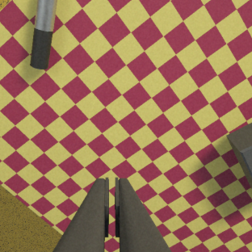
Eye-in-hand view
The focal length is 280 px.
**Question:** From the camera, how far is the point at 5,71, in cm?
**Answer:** 17.0

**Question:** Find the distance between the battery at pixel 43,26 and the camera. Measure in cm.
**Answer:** 15.0

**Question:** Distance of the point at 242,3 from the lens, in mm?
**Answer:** 165

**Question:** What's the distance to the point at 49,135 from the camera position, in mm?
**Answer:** 192

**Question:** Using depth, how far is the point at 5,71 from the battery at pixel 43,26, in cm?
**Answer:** 4.1

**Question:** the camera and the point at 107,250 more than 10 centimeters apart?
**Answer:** yes

